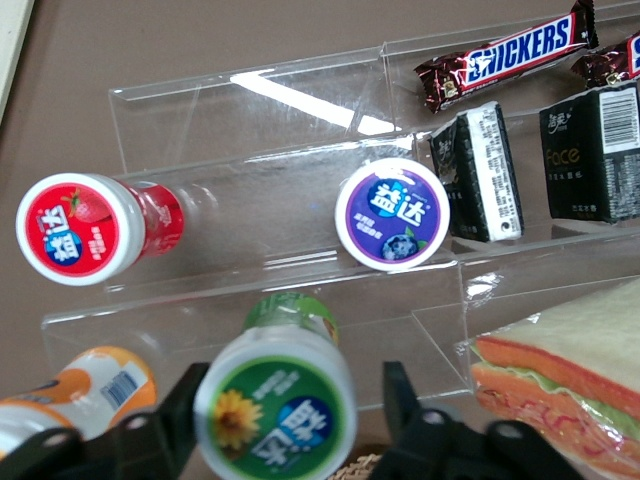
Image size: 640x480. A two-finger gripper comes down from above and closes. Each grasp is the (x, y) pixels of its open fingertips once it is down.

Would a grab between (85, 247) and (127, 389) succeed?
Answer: No

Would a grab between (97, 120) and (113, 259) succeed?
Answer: No

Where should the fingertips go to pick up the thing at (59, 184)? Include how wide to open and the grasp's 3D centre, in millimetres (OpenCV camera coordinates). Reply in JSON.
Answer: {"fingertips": [[99, 157], [114, 295]], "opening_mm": 76, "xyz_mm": [-120, -7, 212]}

